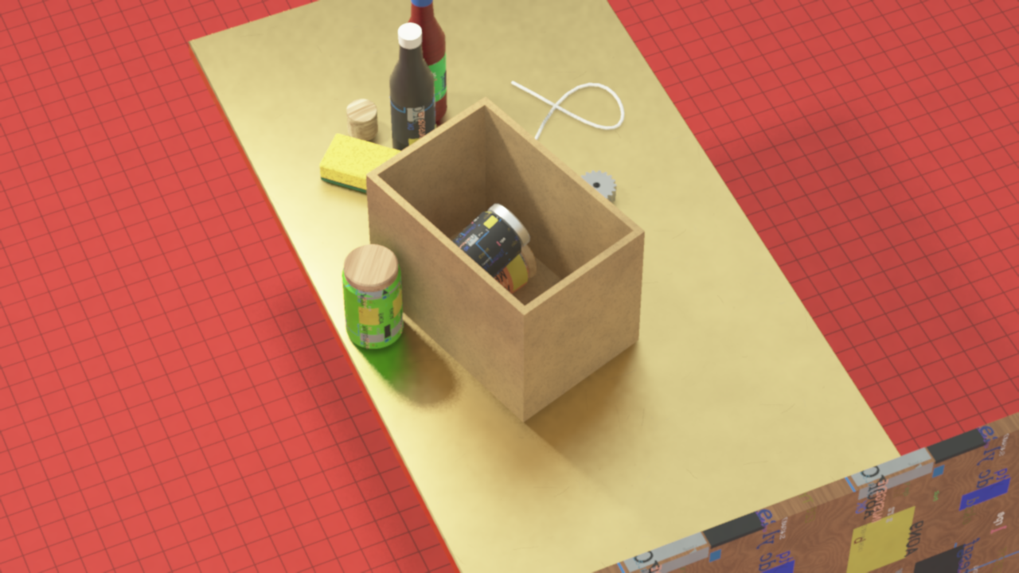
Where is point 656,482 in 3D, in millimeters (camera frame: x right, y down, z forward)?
(183, 245, 3626)

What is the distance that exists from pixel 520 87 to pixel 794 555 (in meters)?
1.166

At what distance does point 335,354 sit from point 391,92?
81.6 centimetres

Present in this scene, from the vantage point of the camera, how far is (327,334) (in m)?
4.611

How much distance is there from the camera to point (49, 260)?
470.6 centimetres

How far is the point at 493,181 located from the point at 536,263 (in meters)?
0.123

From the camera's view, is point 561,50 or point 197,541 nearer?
point 561,50

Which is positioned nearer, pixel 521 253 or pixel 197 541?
pixel 521 253

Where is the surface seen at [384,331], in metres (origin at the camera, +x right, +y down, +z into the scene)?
(-0.161, 0.058, 3.727)

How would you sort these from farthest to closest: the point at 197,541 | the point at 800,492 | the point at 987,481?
1. the point at 197,541
2. the point at 800,492
3. the point at 987,481

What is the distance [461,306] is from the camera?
3.642 m

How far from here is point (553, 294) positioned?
353.3 cm

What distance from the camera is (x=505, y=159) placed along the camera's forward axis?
12.355 ft

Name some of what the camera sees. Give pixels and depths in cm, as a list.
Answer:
- sponge (352, 161): 391.6 cm
- jar (493, 239): 366.9 cm

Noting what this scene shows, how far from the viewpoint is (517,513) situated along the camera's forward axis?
3597 mm

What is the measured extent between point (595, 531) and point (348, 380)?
3.440ft

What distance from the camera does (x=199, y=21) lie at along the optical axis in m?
5.040

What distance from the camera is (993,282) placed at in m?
4.677
